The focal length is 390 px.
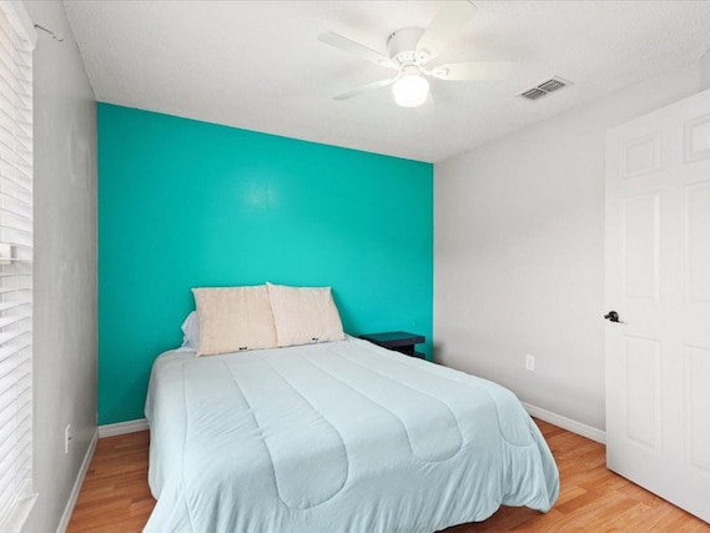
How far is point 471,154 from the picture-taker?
366 centimetres

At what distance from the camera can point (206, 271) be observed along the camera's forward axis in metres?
3.08

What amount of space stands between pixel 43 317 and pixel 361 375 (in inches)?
55.6

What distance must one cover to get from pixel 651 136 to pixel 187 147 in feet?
10.0

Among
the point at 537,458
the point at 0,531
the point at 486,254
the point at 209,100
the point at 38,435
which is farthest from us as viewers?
the point at 486,254

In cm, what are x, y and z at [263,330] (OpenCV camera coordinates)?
(-67, 47, 288)

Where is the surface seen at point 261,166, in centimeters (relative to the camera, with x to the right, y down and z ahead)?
(-78, -84, 328)

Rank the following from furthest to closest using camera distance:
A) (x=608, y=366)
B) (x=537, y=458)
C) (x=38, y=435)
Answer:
1. (x=608, y=366)
2. (x=537, y=458)
3. (x=38, y=435)

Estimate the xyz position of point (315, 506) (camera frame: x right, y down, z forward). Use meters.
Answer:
(-0.13, 0.79, 1.28)

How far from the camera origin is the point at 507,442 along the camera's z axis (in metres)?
1.70

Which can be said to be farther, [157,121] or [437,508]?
[157,121]

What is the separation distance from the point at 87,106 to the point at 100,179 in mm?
544

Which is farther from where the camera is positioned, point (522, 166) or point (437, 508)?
point (522, 166)

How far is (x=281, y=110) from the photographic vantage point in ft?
9.30

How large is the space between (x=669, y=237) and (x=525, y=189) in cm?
128

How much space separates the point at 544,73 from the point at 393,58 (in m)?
0.99

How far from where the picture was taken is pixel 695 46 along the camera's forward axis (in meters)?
1.97

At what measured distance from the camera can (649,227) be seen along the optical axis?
6.67ft

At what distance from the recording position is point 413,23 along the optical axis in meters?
1.81

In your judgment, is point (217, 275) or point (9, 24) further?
point (217, 275)

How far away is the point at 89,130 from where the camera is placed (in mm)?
2405

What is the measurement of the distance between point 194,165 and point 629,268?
3.05m

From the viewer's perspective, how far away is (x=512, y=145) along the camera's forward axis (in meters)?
3.22
